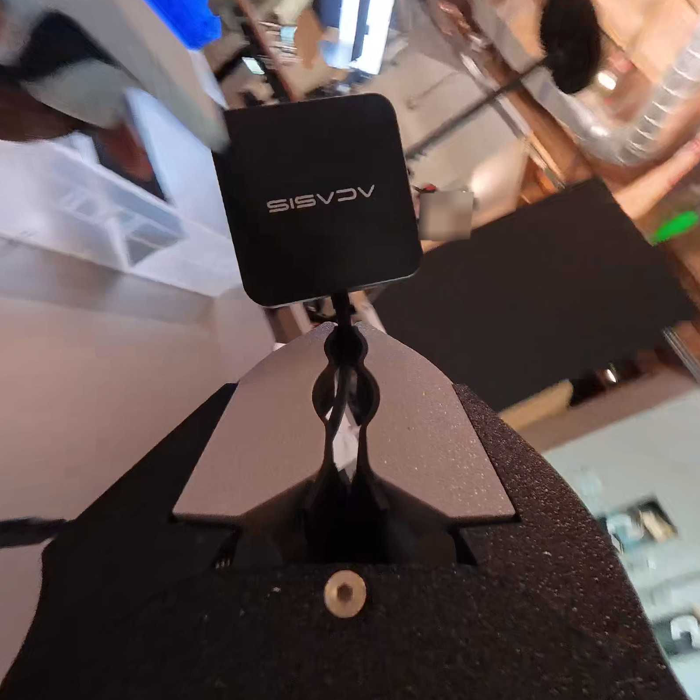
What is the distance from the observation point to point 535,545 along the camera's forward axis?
6.0 cm

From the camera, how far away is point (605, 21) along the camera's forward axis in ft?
8.713

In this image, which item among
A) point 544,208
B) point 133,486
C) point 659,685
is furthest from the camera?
point 544,208

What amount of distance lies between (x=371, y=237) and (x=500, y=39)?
174.32 inches

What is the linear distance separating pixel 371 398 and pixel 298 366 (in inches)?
0.92

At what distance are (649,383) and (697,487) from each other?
5.015 feet

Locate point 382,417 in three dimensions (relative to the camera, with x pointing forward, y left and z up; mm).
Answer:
(85, -8, -16)

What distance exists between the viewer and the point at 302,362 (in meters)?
0.104

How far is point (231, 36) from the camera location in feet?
15.953

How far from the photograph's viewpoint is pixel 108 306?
326mm

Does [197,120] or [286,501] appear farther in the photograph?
[197,120]

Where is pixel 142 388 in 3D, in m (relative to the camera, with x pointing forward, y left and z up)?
(0.315, 0.185, -0.035)

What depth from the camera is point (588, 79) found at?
1384mm

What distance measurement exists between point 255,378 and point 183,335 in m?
0.343

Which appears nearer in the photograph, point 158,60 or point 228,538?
point 228,538

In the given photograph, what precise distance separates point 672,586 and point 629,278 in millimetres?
5083

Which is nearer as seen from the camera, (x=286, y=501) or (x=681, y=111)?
(x=286, y=501)

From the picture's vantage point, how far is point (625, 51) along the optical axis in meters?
2.537

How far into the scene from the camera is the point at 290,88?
218.2 cm

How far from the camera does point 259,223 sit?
11.1cm

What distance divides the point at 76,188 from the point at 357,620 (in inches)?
12.44

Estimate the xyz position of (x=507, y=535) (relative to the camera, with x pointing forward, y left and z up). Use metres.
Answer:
(0.062, -0.027, -0.033)

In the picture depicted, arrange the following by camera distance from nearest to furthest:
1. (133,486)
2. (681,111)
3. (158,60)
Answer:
(133,486) → (158,60) → (681,111)
